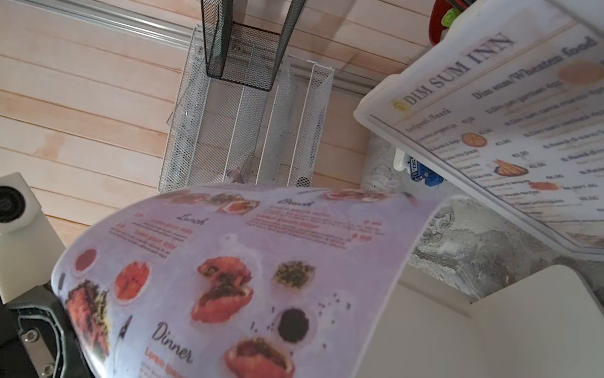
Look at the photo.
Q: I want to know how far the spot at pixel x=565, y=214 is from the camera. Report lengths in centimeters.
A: 27.2 cm
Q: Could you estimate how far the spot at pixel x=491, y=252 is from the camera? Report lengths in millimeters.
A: 408 mm
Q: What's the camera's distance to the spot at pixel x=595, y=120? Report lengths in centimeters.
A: 18.7 cm
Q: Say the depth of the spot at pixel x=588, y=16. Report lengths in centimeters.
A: 14.7 cm
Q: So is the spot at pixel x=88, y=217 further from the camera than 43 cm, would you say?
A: Yes
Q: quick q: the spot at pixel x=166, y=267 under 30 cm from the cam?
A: Yes
